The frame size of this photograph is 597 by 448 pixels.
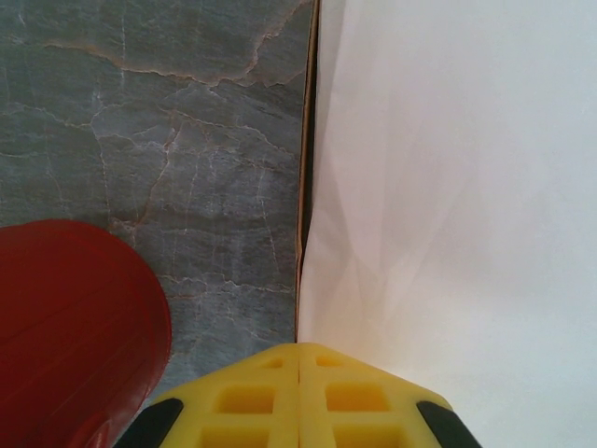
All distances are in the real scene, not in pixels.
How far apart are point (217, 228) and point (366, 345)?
77 mm

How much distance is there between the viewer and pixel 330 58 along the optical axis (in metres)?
0.14

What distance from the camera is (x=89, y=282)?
0.11 m

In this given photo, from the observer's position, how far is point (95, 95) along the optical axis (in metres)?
0.14

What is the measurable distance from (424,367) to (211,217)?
0.351ft

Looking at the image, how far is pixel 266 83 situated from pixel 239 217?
0.05 m

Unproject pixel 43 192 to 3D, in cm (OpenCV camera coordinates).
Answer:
(-10.2, -1.3, 14.9)

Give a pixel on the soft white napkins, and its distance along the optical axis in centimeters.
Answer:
(448, 187), 14.2 centimeters

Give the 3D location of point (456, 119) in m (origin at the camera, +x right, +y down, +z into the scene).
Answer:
(0.062, -0.040, 0.140)

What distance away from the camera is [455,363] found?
150 mm

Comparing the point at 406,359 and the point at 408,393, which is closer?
the point at 408,393

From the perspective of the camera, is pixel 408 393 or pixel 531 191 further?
pixel 531 191

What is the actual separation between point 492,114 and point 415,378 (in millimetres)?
109

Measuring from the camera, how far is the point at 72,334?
97 mm

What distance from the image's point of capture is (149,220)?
148 millimetres

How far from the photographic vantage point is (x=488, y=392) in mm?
152

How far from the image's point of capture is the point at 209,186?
0.478 feet

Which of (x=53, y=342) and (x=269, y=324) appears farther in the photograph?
(x=269, y=324)
